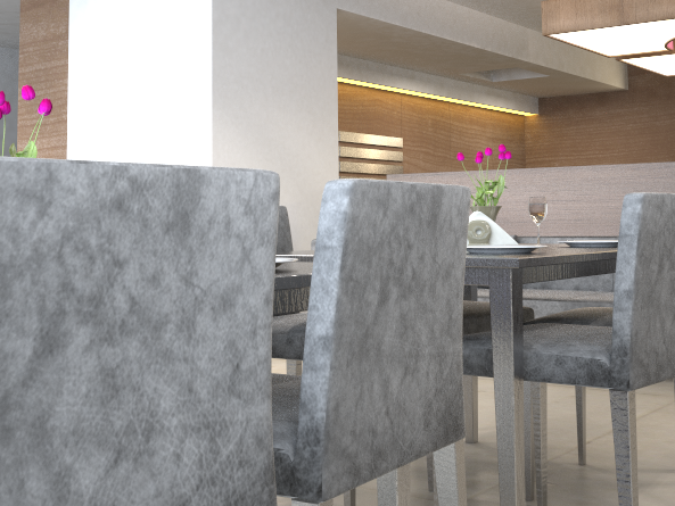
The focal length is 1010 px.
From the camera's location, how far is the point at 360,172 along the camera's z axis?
9.23 m

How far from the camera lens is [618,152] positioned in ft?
37.5

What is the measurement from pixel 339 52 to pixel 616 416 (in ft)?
22.6

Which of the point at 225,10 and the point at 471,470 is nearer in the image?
the point at 471,470

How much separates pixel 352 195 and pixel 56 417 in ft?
1.61

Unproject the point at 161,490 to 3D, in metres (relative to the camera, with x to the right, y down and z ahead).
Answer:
(-0.16, 0.21, 0.94)

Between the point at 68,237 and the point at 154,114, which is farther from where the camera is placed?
the point at 154,114

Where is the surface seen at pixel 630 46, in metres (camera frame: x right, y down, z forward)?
(2.02, -1.42, 6.87)

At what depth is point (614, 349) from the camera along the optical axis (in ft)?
6.57

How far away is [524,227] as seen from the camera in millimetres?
5769

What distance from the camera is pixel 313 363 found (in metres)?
1.23

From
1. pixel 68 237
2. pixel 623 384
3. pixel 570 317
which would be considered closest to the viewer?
pixel 68 237

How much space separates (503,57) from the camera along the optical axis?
8934 mm

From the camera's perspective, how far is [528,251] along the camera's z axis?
231 centimetres

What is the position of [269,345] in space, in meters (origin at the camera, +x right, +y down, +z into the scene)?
(-0.07, 0.09, 1.04)

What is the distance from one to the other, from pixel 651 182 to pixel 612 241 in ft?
9.15

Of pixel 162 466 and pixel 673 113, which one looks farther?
pixel 673 113

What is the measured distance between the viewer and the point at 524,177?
5758mm

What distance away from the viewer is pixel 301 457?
1233 millimetres

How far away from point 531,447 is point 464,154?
331 inches

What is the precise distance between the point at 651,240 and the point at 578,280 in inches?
135

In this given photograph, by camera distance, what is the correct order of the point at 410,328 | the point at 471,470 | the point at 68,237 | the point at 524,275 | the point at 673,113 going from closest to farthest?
1. the point at 68,237
2. the point at 410,328
3. the point at 524,275
4. the point at 471,470
5. the point at 673,113

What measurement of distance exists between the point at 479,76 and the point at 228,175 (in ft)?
31.6
